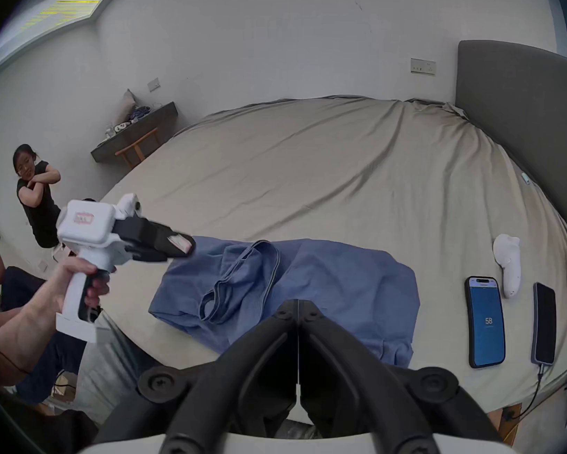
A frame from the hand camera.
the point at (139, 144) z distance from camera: 121.2 cm.
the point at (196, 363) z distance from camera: 22.7 cm.
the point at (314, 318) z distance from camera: 8.6 cm.
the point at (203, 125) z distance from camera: 121.5 cm.
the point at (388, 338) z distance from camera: 16.9 cm.
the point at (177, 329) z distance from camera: 27.1 cm.
